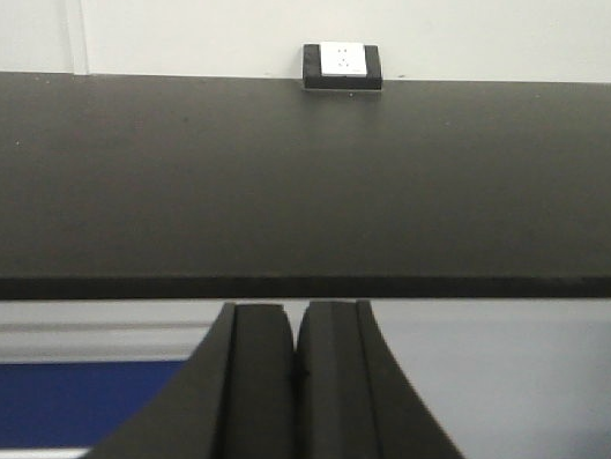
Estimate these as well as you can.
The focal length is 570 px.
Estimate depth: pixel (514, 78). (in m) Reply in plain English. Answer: The estimated depth of pixel (514, 78) from the camera is 1.16 meters.
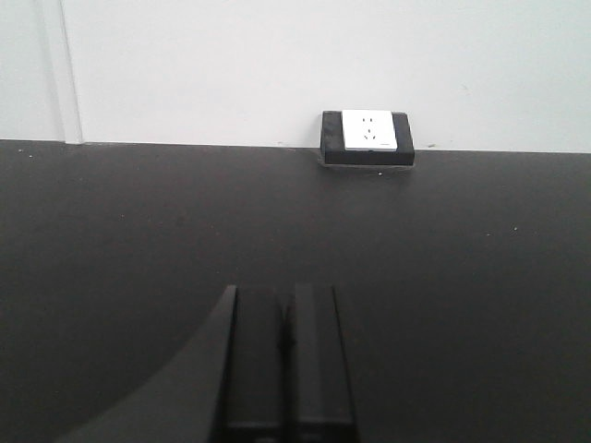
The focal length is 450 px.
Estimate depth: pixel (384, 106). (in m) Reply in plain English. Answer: The estimated depth of pixel (384, 106) from the camera is 0.80 meters.
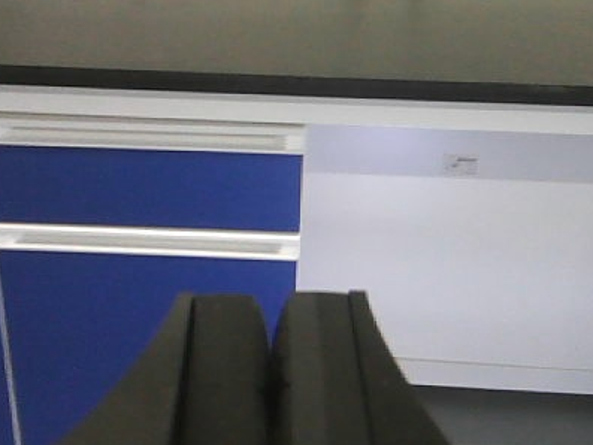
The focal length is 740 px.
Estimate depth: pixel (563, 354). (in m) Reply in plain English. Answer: The estimated depth of pixel (563, 354) from the camera is 1.45 meters.
